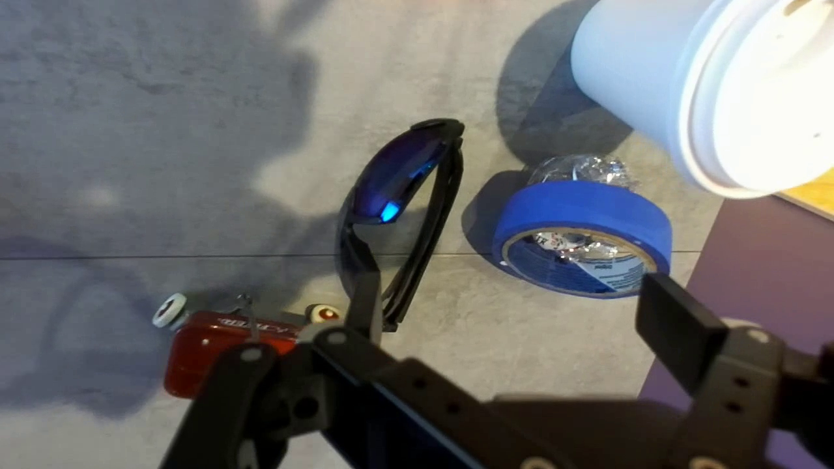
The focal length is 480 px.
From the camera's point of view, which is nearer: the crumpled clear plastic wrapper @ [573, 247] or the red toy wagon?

the red toy wagon

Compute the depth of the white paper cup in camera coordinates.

~0.164 meters

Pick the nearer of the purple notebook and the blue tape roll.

the blue tape roll

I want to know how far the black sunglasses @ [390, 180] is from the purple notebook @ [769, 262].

~1.153 meters

